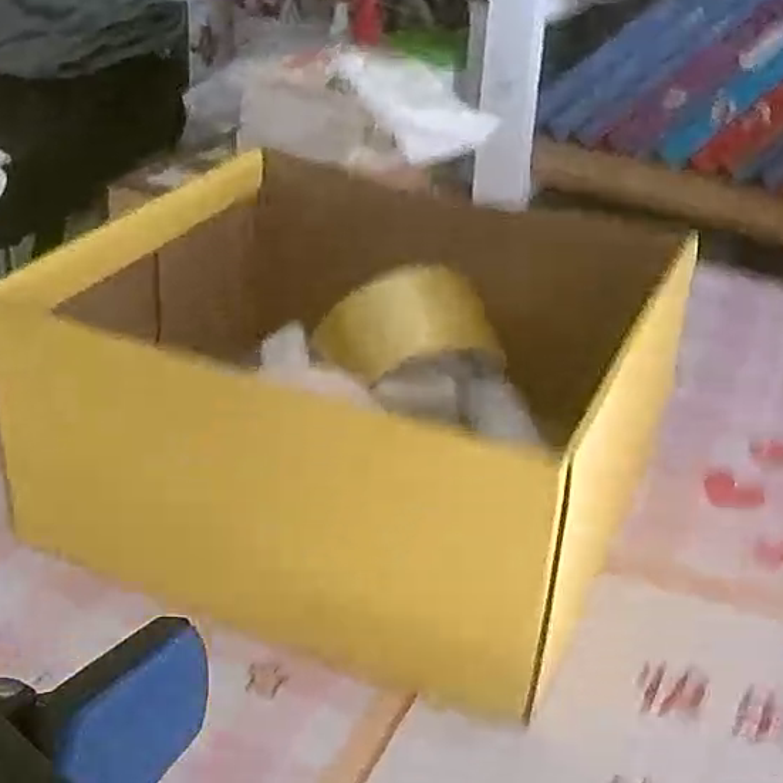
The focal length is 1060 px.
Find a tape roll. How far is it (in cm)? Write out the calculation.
Position in the image: (415, 314)
Opposite edges: (312, 335), (485, 314)
Apparent size = sqrt((485 - 312)**2 + (335 - 314)**2) = 174 px
True size ~ 8.1 cm
Distance from the camera = focal length * true size / apparent size = 1060 * 8.1 / 174 = 49.3 cm
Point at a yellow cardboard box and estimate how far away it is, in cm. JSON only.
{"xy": [407, 552], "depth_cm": 35.2}
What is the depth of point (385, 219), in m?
0.540
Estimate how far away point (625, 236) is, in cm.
49.9
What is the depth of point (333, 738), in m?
0.362
